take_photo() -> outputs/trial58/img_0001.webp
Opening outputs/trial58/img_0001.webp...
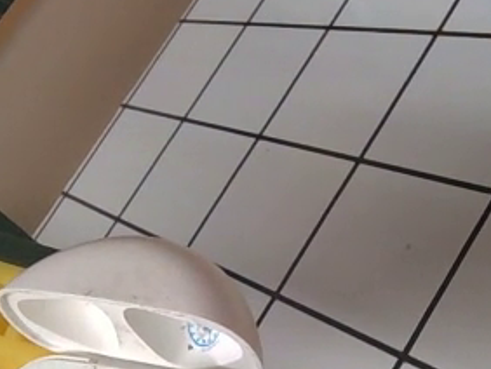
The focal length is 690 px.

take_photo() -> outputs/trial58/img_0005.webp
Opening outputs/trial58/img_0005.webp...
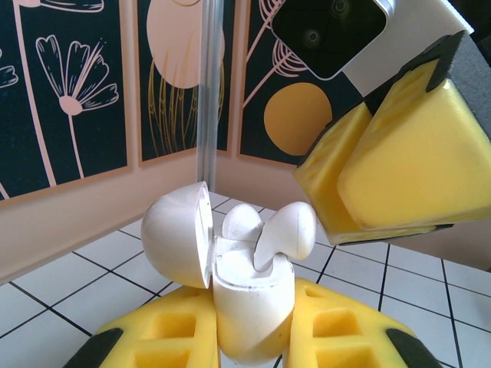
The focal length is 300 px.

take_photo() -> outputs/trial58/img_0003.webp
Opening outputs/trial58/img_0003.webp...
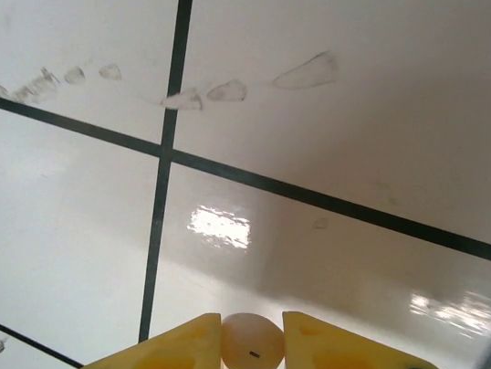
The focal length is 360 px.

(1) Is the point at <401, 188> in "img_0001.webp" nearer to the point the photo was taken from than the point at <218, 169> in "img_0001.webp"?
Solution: yes
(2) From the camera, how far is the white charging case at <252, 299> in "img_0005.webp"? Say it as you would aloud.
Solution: seven centimetres
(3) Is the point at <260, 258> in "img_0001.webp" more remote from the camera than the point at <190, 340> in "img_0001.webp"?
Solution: yes
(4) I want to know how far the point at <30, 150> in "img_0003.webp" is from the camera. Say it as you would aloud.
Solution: twelve centimetres
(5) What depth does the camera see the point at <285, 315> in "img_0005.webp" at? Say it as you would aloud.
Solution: eight centimetres
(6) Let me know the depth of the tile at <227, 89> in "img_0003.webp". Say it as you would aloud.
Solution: nine centimetres
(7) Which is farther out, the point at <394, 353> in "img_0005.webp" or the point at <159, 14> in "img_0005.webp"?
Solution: the point at <159, 14> in "img_0005.webp"
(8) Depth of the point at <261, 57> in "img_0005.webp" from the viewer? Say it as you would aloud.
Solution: seventy-six centimetres
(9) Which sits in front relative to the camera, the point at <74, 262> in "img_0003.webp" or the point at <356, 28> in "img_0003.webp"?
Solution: the point at <356, 28> in "img_0003.webp"
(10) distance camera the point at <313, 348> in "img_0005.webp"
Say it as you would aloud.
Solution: six centimetres
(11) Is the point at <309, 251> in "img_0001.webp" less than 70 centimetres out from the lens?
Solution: yes
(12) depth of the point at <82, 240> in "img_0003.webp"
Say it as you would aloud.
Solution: thirteen centimetres
